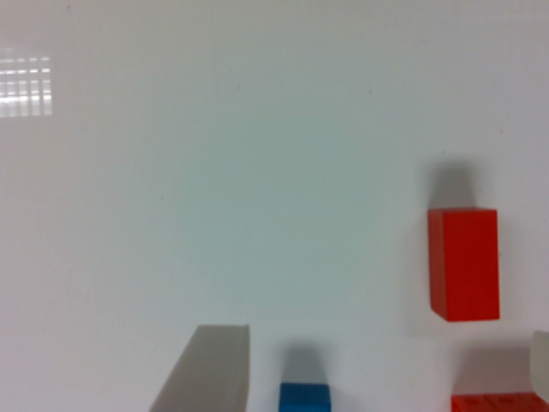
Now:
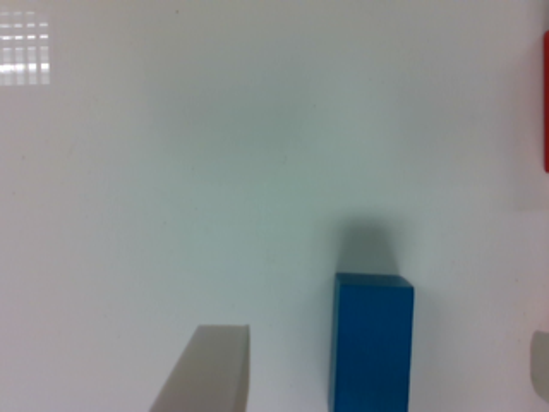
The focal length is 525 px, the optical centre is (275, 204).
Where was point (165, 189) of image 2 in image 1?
[155, 326]
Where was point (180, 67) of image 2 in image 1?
[165, 238]
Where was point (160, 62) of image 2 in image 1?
[150, 235]
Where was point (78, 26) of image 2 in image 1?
[89, 210]
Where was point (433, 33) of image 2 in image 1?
[347, 211]
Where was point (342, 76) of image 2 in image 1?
[282, 242]
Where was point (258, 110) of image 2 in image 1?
[222, 268]
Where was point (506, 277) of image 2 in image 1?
[405, 386]
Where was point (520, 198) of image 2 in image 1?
[414, 329]
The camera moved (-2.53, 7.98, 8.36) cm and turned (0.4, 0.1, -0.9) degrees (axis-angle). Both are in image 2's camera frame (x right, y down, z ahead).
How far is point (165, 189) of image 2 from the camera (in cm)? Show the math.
Match in image 1: (155, 326)
Lens distortion: small
Without the rotation = (155, 326) rotated by (-0.4, -0.1, 0.9) degrees = (152, 328)
Disparity in y = 328 - 189 = 139 px
Pixels from centre = 328 - 204 = 124 px
Depth = (focal length × move down - pixels from centre × move ahead) / disparity = (525 × 7.98 - 124 × 8.36) / 139 = (4189.5 - 1036.64) / 139 = 3152.86 / 139 = 22.7 cm
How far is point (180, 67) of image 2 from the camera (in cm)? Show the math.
Match in image 1: (165, 238)
Lens distortion: small
Without the rotation = (165, 238) rotated by (-0.4, -0.1, 0.9) degrees = (163, 240)
Disparity in y = 240 - 67 = 173 px
Pixels from centre = 240 - 204 = 36 px
Depth = (focal length × move down - pixels from centre × move ahead) / disparity = (525 × 7.98 - 36 × 8.36) / 173 = (4189.5 - 300.96) / 173 = 3888.54 / 173 = 22.5 cm
